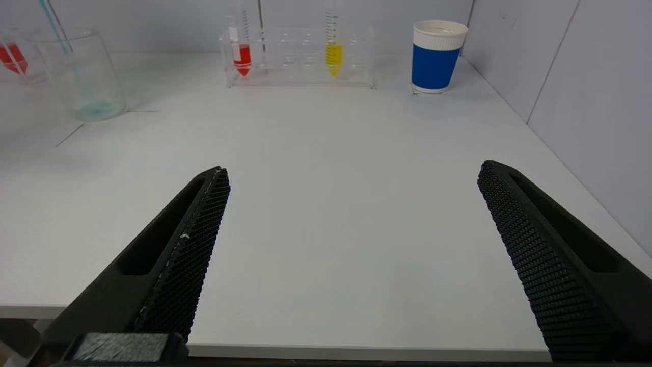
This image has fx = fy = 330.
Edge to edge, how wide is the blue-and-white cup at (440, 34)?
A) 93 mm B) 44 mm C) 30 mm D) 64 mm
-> D
